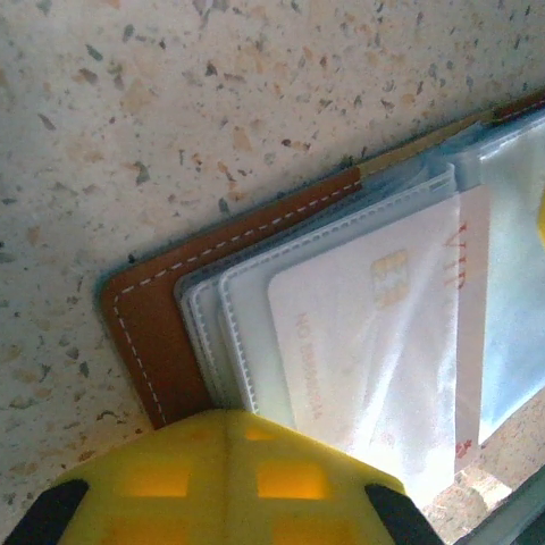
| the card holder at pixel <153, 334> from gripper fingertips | 30 mm. |
